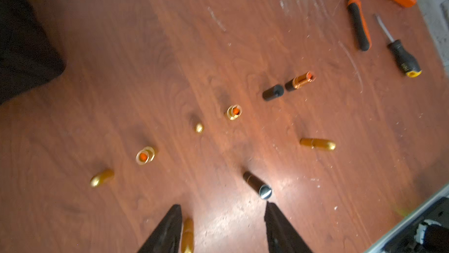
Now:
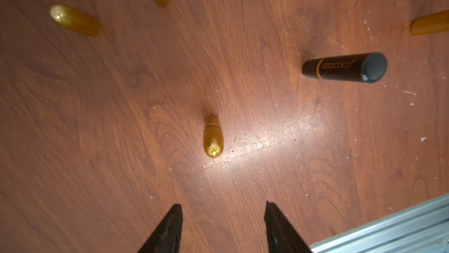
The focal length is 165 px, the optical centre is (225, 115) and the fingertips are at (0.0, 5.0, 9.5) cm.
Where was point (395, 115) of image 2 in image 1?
[310, 195]
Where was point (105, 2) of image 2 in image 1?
[118, 159]
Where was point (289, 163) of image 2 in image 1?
[248, 244]
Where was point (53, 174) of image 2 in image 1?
out of view
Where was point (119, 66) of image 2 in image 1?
[125, 197]
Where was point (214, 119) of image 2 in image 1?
[189, 222]
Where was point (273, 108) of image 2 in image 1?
[229, 206]
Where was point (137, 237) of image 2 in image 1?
out of view
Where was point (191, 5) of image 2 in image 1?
[170, 153]
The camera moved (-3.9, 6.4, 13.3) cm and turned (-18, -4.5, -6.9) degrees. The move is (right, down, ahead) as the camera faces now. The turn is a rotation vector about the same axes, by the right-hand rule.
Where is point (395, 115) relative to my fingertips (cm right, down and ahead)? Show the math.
In image 1: (310, 195)
Lens distortion: small
With the camera's turn undone = (310, 195) rotated by (18, 4.5, 6.9) degrees = (311, 149)
Disparity in x = 311 − 395 = -84 px
Pixels from centre = 311 − 225 = 86 px
Depth = (focal length × move right − pixels from centre × move ahead) ÷ disparity = (165 × (-3.9) − 86 × 13.3) ÷ (-84) = (-643.5 − 1143.8) ÷ (-84) = -1787.3 ÷ (-84) = 21.3 cm
Right of the camera = (x − centre x) × depth ÷ focal length = (395 − 225) × 21.3 ÷ 165 = 21.9 cm
Down from the camera = (y − centre y) × depth ÷ focal length = (115 − 115) × 21.3 ÷ 165 = 0.0 cm
From the fingertips = (right, down, depth) − fingertips = (21.9, 0.0, 21.3) − (0.0, 5.0, 9.5) = (21.9, -5.0, 11.8) cm
Between the fingers? no
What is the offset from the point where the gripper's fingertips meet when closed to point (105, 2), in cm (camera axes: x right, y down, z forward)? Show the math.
In image 1: (118, 159)
Lens distortion: small, but non-square pixels can throw off triangulation
Depth by eye ≈ 16.3 cm
Right of the camera ≈ -11.8 cm
Down from the camera ≈ -10.5 cm
From the fingertips = (right, down, depth) − fingertips = (-11.8, -10.5, 16.3) − (0.0, 5.0, 9.5) = (-11.8, -15.5, 6.8) cm
Between the fingers? no
